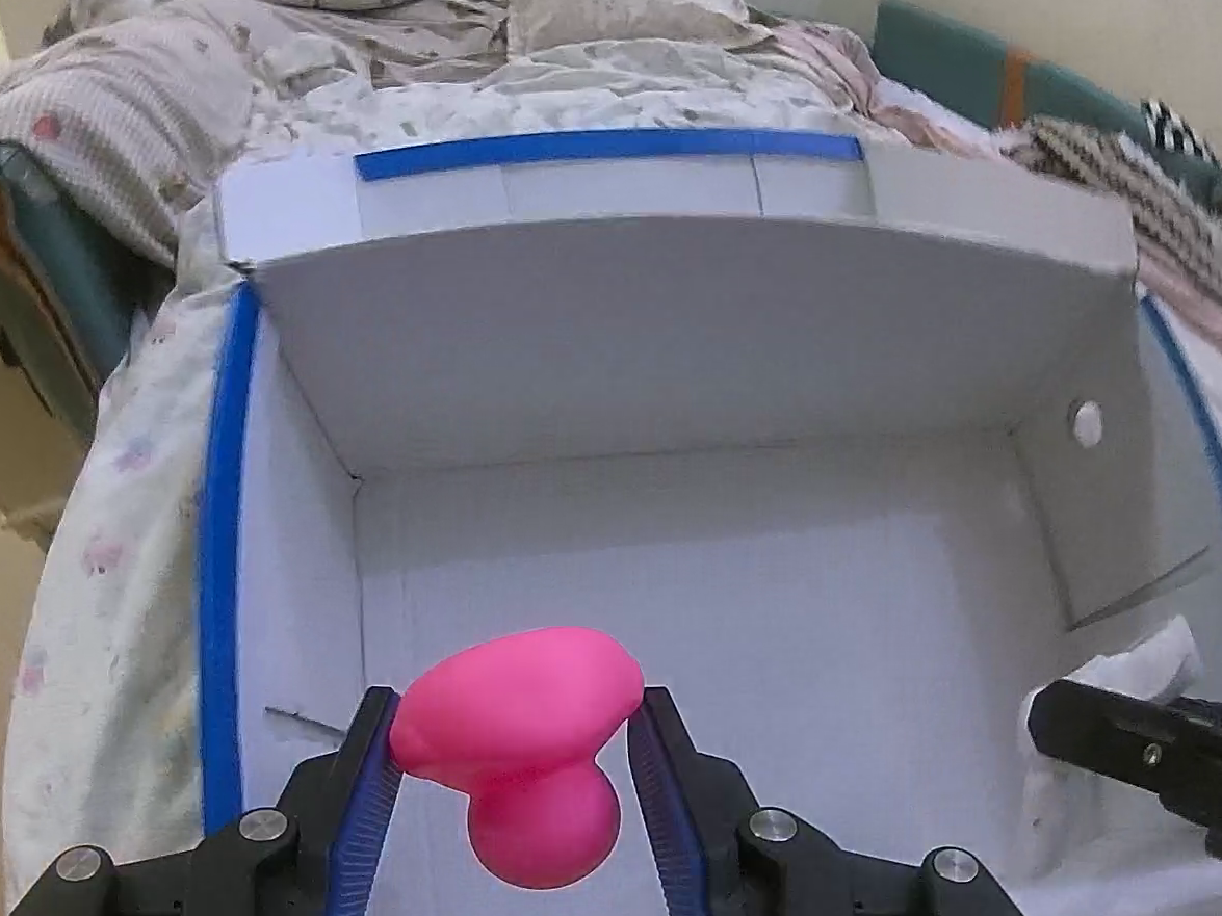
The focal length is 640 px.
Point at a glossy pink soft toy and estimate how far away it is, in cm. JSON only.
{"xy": [523, 743], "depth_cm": 8.9}
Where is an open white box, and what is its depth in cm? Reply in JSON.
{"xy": [729, 366], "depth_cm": 21.0}
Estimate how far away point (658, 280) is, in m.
0.171
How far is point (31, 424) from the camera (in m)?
0.635
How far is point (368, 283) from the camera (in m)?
0.161
